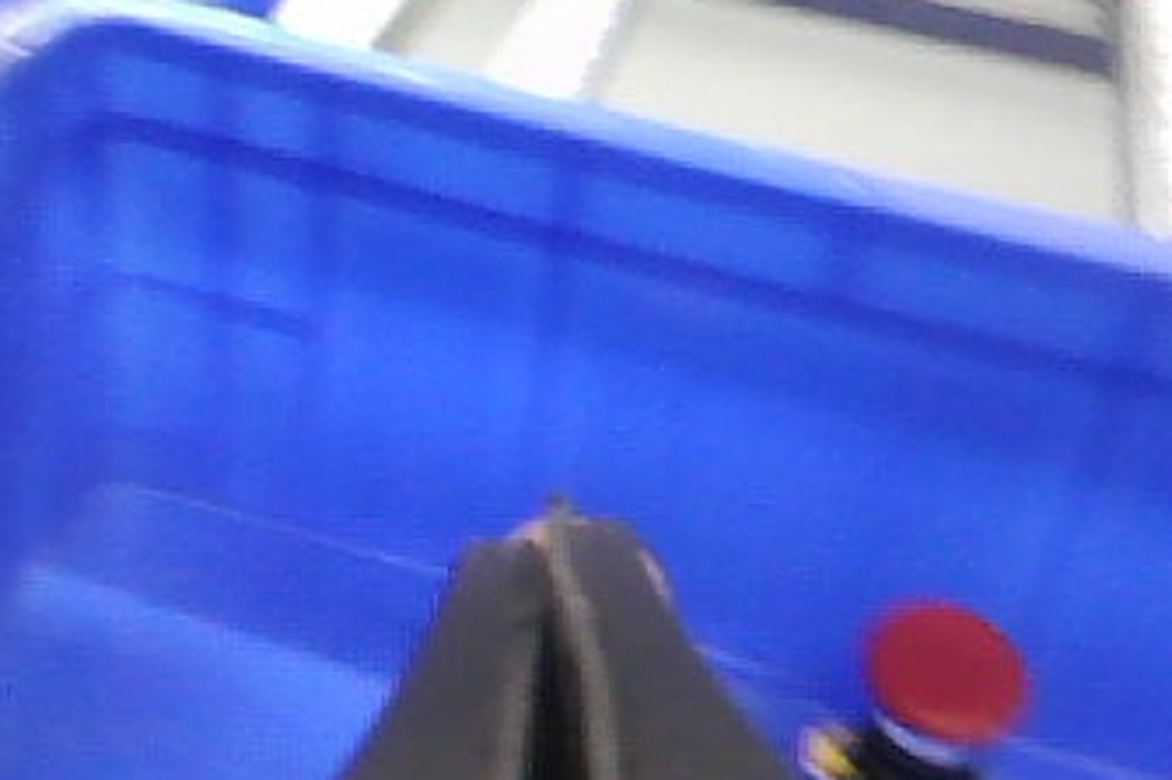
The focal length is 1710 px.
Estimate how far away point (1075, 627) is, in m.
0.431
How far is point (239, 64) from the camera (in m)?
0.415
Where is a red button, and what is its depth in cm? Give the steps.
Position in the image: (949, 676)
Edge pixels: (865, 673), (1026, 673)
Apparent size = 1026 − 865 = 161 px
Physical size ≈ 3.6 cm
Depth = focal length × physical size / apparent size = 1710 × 3.6 / 161 = 38.2 cm
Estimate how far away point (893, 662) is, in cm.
38.1
